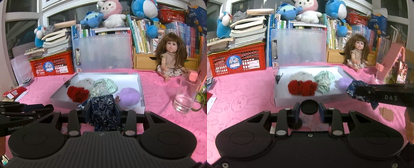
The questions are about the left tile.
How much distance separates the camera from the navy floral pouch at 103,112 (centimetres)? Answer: 12.6 centimetres, roughly.
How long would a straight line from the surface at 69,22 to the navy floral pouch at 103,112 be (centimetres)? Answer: Around 58.4 centimetres.
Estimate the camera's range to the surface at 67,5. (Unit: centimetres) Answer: The depth is 58.0 centimetres.
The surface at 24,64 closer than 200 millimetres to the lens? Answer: No.
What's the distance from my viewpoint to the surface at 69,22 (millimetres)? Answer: About 488 millimetres.
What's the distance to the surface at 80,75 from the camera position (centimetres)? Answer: It's 48.2 centimetres away.
